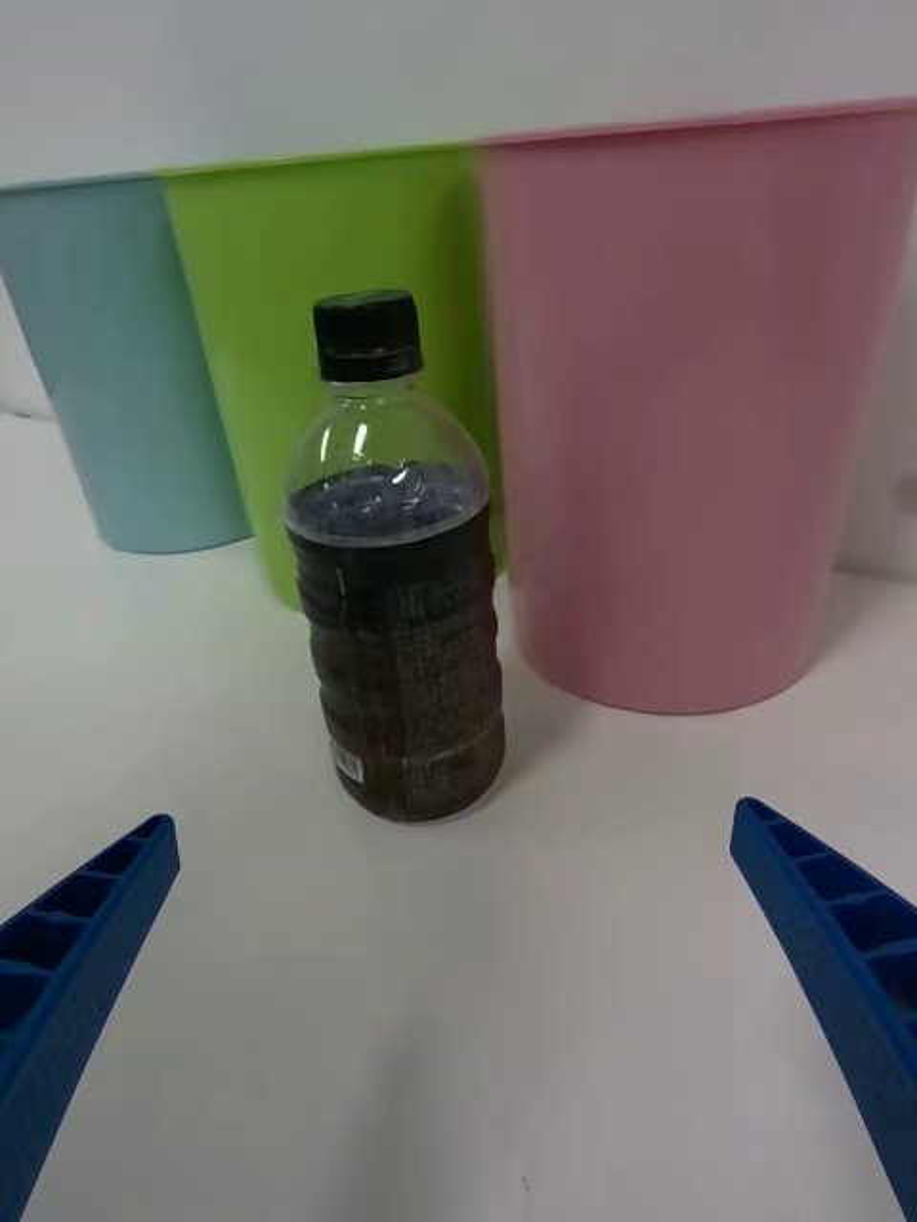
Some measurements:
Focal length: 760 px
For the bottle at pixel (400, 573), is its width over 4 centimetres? Yes.
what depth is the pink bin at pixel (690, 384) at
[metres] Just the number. 0.251
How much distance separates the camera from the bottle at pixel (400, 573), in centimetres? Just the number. 22.8
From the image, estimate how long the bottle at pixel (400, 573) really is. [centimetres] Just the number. 18.3
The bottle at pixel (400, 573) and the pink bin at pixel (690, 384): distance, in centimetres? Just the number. 11.8
